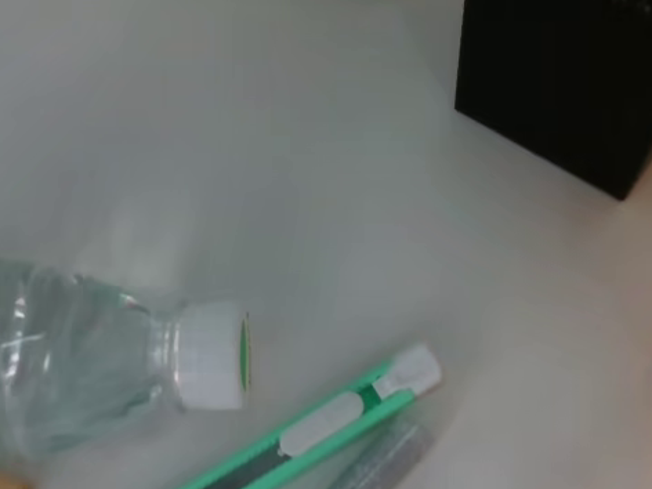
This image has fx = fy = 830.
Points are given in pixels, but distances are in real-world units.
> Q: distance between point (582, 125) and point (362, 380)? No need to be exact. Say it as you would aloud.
eleven centimetres
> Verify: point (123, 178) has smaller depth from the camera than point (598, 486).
no
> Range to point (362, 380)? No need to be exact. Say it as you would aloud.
twenty-seven centimetres
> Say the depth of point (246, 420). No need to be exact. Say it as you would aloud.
twenty-seven centimetres
